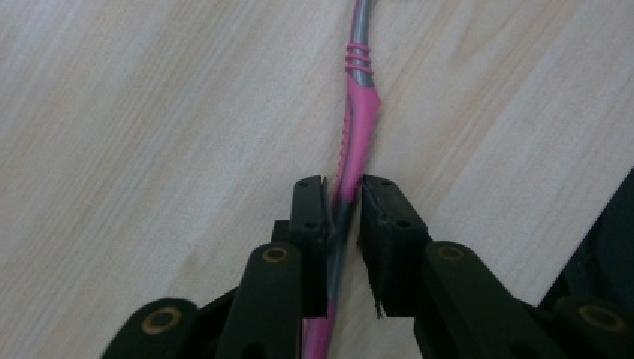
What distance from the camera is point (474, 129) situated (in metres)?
0.113

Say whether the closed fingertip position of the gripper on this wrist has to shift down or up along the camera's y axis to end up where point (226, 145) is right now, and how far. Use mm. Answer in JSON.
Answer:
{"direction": "up", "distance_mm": 20}

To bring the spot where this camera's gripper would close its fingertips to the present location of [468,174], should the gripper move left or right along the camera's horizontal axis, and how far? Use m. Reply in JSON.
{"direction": "right", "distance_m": 0.043}

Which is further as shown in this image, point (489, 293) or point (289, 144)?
point (289, 144)

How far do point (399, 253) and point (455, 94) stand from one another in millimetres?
68

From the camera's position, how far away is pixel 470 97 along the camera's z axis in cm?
11.2

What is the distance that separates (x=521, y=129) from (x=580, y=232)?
4.1 centimetres

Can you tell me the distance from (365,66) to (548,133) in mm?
67

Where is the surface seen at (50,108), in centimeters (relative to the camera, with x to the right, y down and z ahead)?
(-10.3, -2.8, 12.4)

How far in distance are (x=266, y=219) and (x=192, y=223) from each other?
0.093 ft

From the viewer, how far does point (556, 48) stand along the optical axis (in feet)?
0.361

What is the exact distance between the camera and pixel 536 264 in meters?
0.112

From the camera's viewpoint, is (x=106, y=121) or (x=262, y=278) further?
(x=106, y=121)

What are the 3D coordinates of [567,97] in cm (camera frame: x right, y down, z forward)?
(8.6, -2.8, 11.0)

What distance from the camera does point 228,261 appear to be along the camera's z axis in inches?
4.71

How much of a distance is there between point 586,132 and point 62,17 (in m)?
0.196

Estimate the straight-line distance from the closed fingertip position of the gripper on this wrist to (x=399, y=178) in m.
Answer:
0.021

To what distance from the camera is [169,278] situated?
121mm

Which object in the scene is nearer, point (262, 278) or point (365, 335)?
point (262, 278)

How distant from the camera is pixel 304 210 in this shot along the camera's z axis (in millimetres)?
80

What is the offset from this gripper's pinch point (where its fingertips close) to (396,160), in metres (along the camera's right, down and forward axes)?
(0.019, -0.014, 0.001)

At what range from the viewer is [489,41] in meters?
0.112

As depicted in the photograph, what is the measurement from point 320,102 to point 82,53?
3.68 inches

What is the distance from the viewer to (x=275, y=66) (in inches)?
4.62

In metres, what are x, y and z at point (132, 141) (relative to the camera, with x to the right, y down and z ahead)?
(-0.070, -0.015, 0.122)
